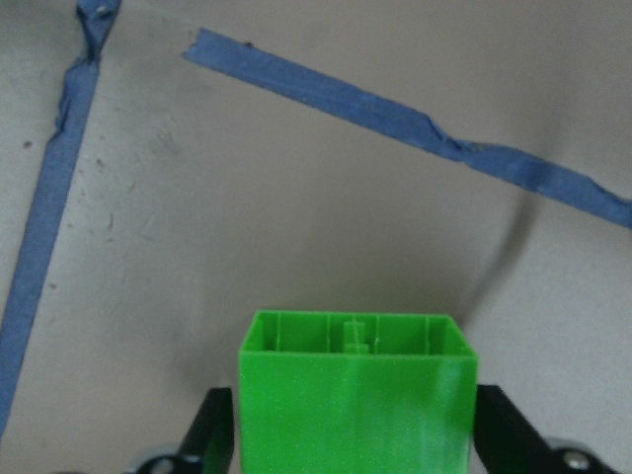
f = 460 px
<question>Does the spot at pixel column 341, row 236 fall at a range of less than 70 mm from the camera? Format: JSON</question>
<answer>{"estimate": false}</answer>
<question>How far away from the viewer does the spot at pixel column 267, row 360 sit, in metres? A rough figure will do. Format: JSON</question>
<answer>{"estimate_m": 0.12}</answer>
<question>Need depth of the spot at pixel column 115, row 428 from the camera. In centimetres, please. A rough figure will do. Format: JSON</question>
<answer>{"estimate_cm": 16}</answer>
